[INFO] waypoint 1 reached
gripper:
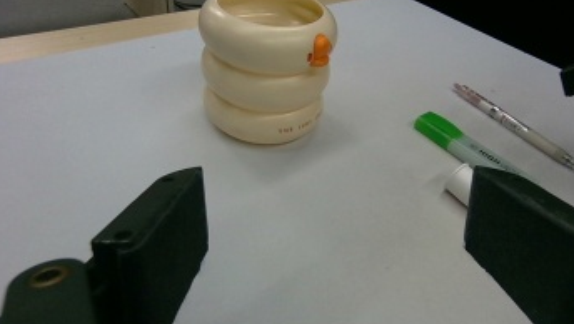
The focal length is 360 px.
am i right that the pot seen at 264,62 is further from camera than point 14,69 Nope.
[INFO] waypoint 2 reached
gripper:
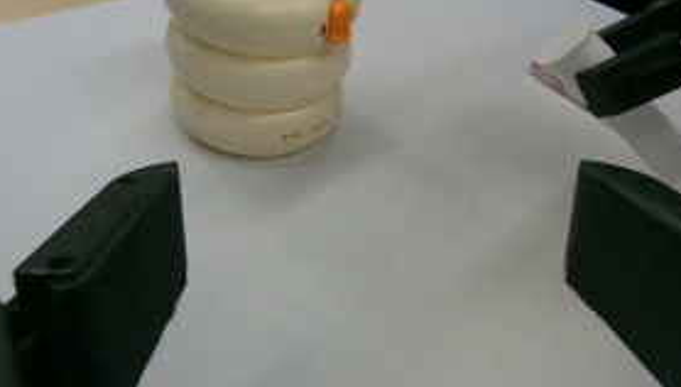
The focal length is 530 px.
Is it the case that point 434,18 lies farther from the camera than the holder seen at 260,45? Yep.
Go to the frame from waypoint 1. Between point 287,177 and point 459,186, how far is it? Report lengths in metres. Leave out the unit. 0.130
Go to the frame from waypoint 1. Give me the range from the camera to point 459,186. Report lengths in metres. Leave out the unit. 0.266
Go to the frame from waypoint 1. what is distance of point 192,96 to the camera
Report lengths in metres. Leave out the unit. 0.343
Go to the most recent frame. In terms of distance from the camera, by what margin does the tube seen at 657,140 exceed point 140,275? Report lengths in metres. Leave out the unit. 0.158
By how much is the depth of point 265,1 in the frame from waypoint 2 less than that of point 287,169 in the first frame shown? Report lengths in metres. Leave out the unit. 0.049
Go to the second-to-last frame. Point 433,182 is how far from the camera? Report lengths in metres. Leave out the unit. 0.289
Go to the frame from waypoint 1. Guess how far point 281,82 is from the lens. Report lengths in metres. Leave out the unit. 0.259
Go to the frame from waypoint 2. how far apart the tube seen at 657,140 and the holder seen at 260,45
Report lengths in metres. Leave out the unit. 0.187
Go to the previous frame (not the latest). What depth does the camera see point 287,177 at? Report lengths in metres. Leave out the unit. 0.277
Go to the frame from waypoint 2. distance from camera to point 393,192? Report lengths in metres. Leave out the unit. 0.298
